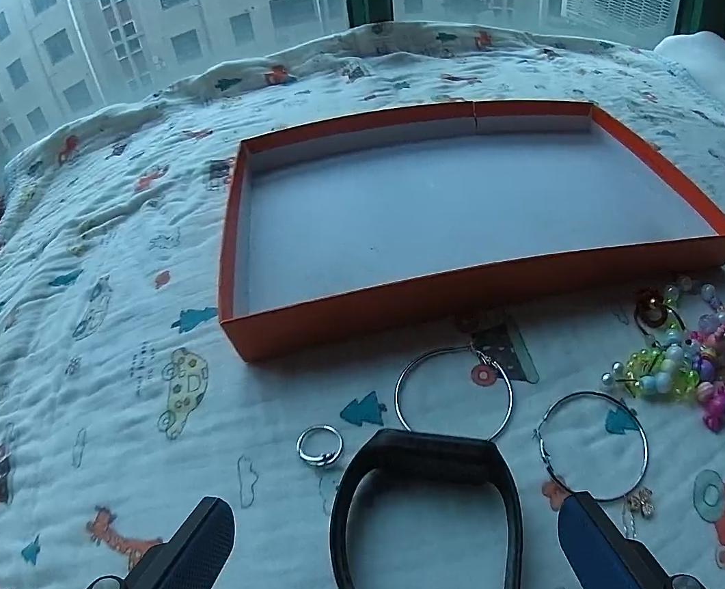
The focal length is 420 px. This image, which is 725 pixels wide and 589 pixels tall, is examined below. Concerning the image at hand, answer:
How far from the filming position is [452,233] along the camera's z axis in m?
0.235

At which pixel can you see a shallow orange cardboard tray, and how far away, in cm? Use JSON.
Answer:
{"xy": [462, 304], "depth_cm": 18.8}

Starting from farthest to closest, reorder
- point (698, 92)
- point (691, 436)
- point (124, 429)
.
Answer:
point (698, 92), point (124, 429), point (691, 436)

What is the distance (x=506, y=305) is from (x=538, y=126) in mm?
214

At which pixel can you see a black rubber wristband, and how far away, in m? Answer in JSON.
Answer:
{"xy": [429, 539], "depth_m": 0.126}

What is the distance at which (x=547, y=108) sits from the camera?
1.021 ft

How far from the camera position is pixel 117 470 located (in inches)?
6.30

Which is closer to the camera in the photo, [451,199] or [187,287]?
[187,287]

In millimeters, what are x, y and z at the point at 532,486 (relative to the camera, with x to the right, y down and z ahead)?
(63, 69, 134)

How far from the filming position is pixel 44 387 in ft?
0.665

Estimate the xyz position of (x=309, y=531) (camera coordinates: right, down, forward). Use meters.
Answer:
(-0.021, 0.084, 0.134)

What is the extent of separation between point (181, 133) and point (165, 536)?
39.1 centimetres

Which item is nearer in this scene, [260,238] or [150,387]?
[150,387]

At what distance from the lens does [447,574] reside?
117mm

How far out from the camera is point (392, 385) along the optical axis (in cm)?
17.3

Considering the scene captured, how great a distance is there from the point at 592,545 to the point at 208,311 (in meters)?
0.207

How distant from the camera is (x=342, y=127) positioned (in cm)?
30.7

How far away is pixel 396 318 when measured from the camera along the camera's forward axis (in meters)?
0.188

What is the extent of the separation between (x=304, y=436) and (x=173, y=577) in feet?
0.314
